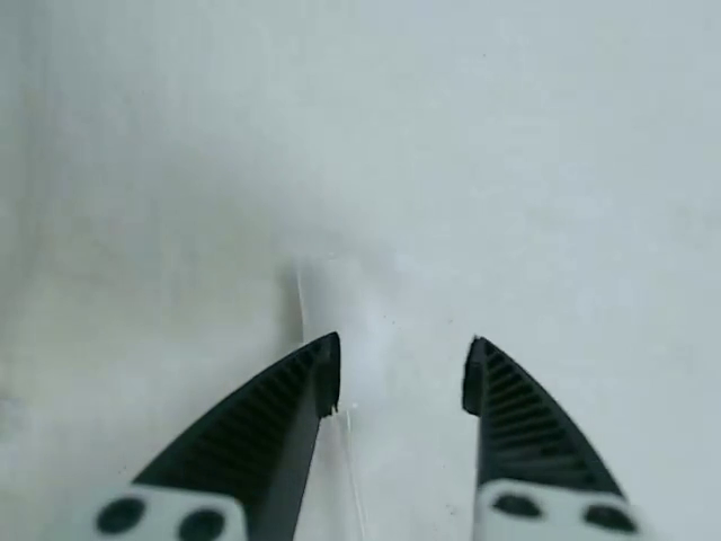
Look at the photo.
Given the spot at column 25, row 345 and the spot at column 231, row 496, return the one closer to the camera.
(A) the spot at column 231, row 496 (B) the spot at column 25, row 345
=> (A)
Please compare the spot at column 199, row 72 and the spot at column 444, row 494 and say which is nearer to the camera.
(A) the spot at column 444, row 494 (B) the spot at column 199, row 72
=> (B)
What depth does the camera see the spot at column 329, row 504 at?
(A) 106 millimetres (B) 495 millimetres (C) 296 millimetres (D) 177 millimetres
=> (D)
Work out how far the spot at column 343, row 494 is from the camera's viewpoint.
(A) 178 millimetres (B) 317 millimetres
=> (A)
